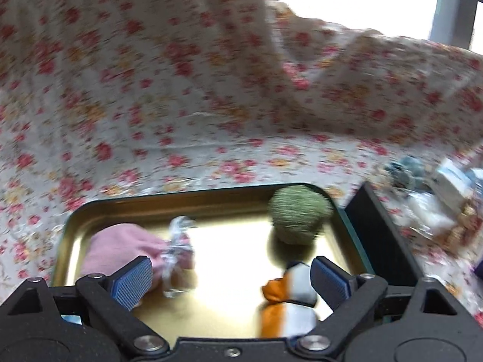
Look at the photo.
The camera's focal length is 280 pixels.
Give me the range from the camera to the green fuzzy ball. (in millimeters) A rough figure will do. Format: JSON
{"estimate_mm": 268}

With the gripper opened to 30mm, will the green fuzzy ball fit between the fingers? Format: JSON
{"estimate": false}

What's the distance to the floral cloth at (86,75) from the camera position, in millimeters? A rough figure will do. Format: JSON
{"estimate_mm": 350}

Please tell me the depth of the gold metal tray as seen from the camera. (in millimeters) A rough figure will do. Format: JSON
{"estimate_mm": 287}

